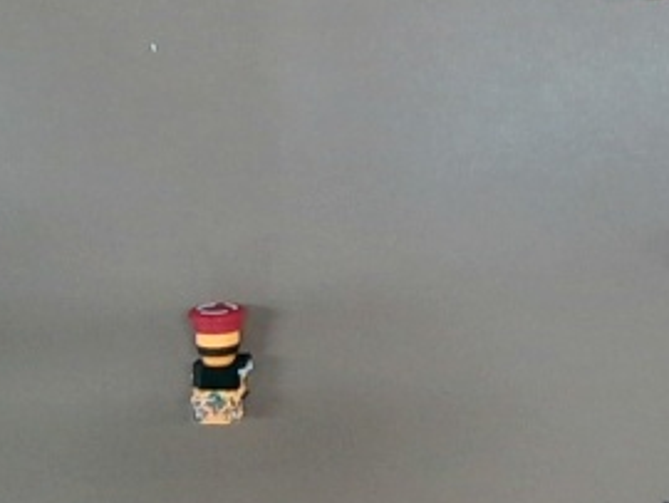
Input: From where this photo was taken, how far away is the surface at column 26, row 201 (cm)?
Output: Approx. 69.6 cm
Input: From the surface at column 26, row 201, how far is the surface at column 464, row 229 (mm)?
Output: Approx. 307 mm
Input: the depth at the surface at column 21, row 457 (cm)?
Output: Approx. 71.4 cm
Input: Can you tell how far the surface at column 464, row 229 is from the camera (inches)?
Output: Approx. 26.0 in
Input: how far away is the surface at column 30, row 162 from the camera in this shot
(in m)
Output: Approx. 0.693 m
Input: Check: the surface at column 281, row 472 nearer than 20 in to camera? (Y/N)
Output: N
